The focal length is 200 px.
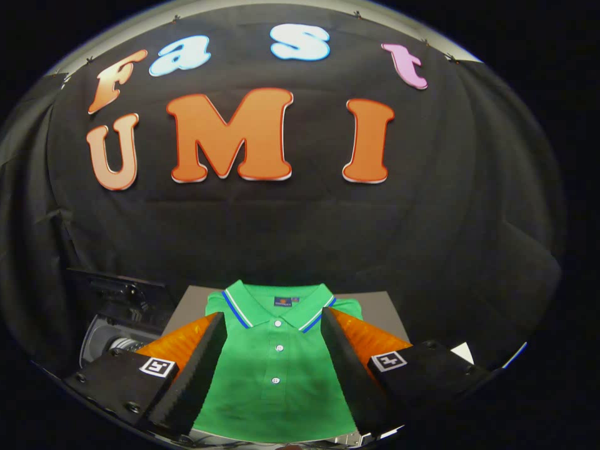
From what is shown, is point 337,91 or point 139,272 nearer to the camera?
point 337,91

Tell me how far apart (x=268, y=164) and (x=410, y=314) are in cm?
130.5

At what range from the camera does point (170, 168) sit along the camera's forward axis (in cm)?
52.7

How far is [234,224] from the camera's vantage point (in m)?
0.64

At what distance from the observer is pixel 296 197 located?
2.042 feet

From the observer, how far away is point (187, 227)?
630mm

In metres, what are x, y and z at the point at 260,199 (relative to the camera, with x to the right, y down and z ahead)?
(-0.122, -0.091, 0.613)

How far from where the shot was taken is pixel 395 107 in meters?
0.52

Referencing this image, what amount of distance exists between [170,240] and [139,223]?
16.1 cm

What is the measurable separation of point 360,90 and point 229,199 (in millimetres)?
607

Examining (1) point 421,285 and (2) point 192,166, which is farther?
(1) point 421,285

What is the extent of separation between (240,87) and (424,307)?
5.284ft

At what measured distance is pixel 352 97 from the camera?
0.49 m

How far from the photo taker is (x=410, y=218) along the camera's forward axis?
27.76 inches

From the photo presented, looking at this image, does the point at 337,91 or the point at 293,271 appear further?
the point at 293,271

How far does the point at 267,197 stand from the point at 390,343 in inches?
22.68

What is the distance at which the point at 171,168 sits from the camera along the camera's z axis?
52.7 cm

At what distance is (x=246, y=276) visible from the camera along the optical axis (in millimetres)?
748

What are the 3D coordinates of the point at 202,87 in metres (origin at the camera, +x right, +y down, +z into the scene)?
(-0.281, -0.504, 0.423)

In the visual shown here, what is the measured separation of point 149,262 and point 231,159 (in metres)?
0.63

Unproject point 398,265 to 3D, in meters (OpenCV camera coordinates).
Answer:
(0.445, 0.200, 0.805)
